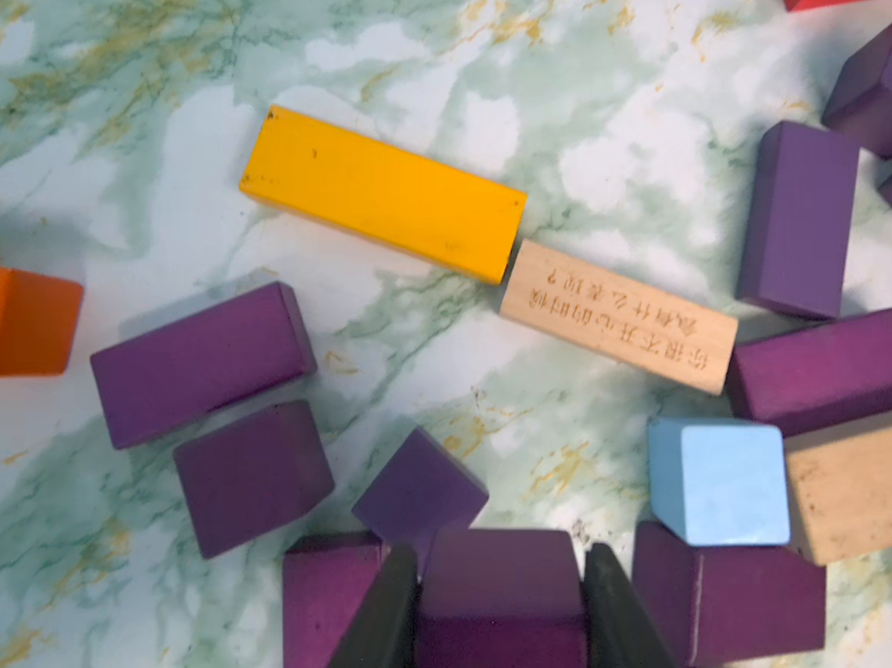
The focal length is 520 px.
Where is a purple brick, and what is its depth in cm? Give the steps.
Location: (177, 372)
Edges: (183, 318), (218, 408)
Span in the image = √((218 - 183)² + (408 - 318)²) = 97 px
True span ≈ 2.9 cm
Distance = focal length · true span / span in the image = 520 · 2.9 / 97 = 15.5 cm
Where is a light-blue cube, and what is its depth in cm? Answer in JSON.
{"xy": [721, 501], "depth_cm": 14.5}
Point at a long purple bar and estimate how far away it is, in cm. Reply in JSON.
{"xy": [838, 372], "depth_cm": 16.8}
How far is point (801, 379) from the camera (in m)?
0.167
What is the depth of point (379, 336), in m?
0.176
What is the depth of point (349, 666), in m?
0.066
